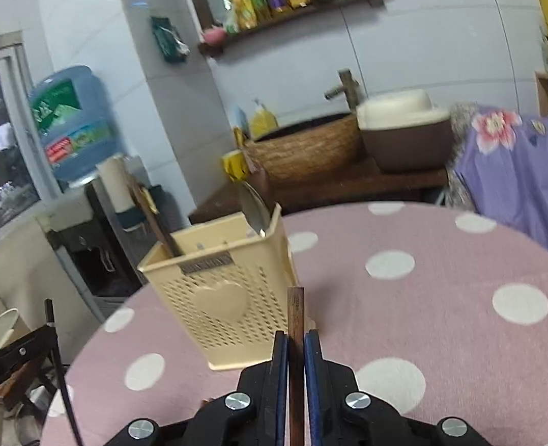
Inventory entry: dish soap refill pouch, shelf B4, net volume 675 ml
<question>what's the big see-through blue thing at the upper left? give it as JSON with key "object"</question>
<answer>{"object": "water bottle"}</answer>
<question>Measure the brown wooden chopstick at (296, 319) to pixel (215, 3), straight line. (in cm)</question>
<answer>Roughly 140.4 centimetres in a straight line.</answer>
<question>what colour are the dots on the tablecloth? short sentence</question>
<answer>The dots are white.</answer>
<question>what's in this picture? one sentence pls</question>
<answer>A gripper holds a thin upright stick over a polka-dot tablecloth, with a utensil holder behind it and a shelf with a basket and other kitchen items against a tiled wall.</answer>
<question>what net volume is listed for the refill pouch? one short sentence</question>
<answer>The listed net volume is 675 ml.</answer>
